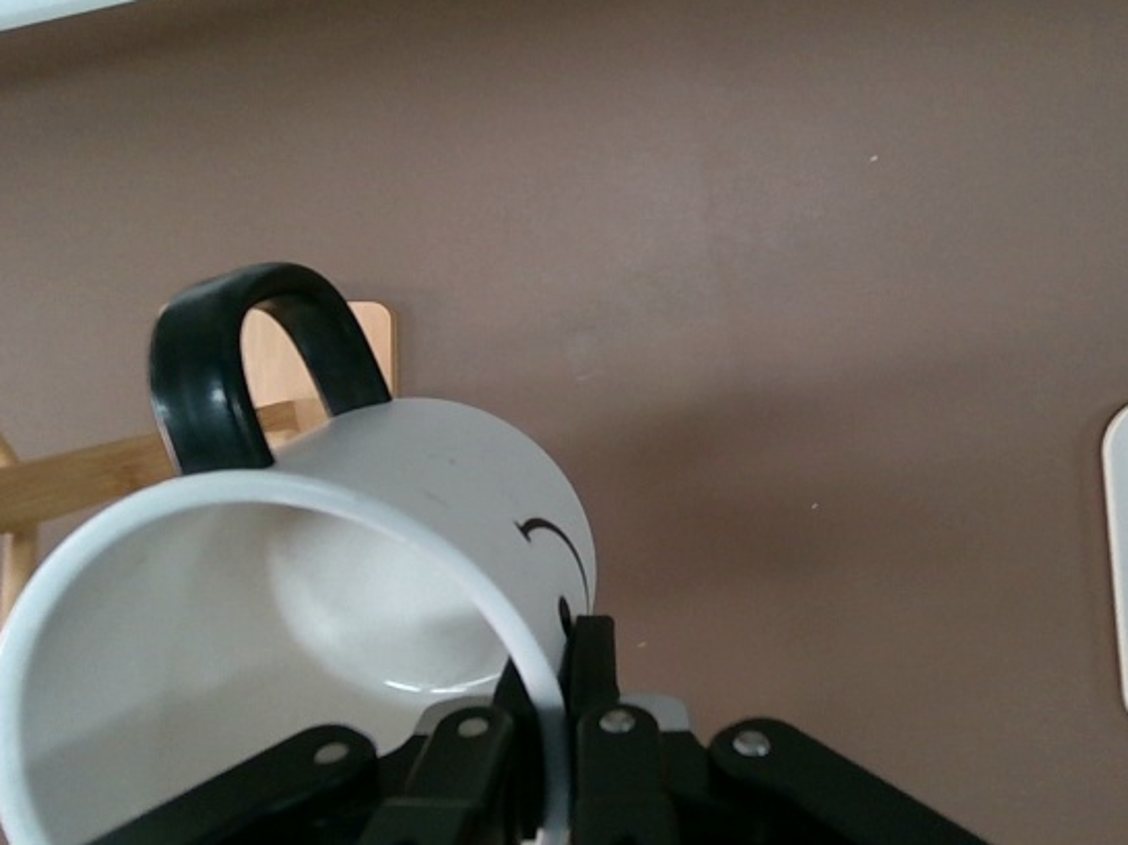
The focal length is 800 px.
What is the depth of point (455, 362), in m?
0.52
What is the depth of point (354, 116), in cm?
51.9
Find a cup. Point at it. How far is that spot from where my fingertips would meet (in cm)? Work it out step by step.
Where the fingertips would meet: at (567, 663), depth: about 16.4 cm
Cup: at (356, 579), depth: about 19.7 cm
Ahead = object depth - fingertip depth = 19.7 - 16.4 = 3.3 cm
Right of the fingertips: about -5.4 cm
Down from the fingertips: about -0.8 cm
Distance = sqrt(ahead^2 + right^2 + down^2) = sqrt(3.3^2 + (-5.4)^2 + (-0.8)^2) = 6.4 cm
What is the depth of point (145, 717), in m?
0.15
